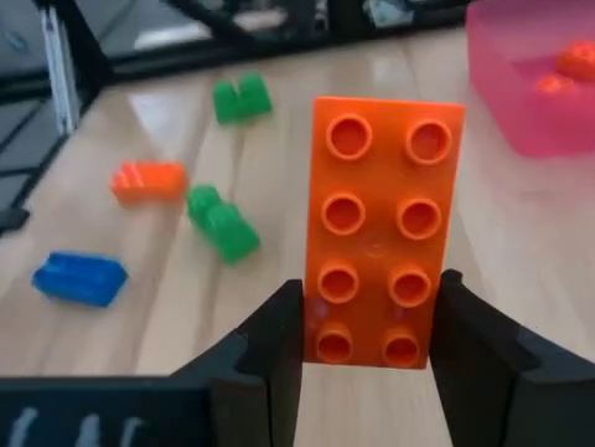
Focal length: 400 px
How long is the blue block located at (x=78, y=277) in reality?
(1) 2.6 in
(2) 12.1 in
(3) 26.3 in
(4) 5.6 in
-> 1
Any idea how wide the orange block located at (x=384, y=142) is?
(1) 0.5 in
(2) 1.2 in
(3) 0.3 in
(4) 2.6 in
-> 2
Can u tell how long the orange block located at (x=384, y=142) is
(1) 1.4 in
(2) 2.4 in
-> 2
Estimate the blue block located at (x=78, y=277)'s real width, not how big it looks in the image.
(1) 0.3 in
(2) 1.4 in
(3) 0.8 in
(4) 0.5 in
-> 2
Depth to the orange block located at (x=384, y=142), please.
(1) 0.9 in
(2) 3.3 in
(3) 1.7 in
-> 2
